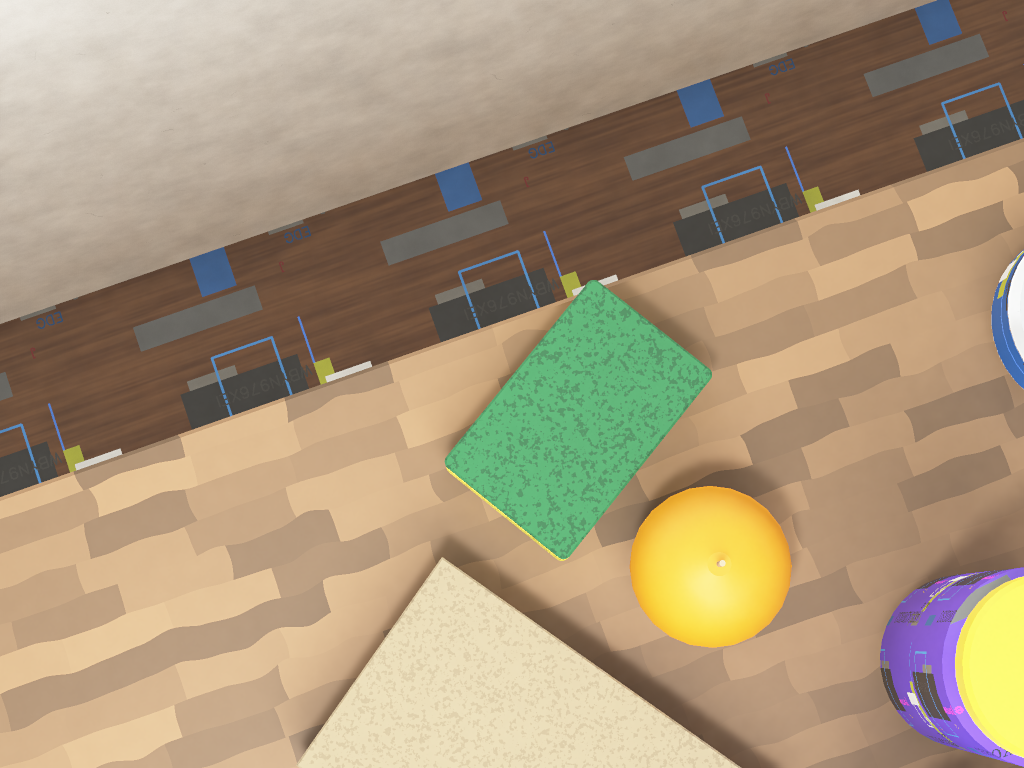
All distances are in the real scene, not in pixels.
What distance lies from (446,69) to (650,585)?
0.809 m

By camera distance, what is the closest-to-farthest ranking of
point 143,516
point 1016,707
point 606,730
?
point 1016,707
point 606,730
point 143,516

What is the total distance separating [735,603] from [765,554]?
24 millimetres

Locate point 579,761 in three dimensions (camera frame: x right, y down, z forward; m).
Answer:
(0.028, 0.158, 0.732)

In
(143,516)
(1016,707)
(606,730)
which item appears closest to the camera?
(1016,707)

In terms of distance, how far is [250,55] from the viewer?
4.148 feet

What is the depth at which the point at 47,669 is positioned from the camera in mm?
772

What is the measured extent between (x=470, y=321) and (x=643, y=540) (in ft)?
3.324

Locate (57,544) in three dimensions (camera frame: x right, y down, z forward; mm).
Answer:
(-203, 72, 779)

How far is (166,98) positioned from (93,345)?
0.500 m

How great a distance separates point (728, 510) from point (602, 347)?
94 mm

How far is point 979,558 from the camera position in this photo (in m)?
0.781

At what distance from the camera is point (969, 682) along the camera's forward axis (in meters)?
0.641

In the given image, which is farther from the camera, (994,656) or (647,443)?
(647,443)

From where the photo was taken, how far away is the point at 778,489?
0.785 metres

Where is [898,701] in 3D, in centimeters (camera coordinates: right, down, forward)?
(16.6, 13.7, 75.0)

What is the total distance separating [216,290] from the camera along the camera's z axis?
5.706 ft

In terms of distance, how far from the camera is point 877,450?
787 mm

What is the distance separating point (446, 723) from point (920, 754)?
0.694 feet

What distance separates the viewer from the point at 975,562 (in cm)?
78.1

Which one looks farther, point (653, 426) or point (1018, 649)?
point (653, 426)

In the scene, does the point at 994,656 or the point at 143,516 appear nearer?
the point at 994,656

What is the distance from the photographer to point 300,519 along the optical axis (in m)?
0.781
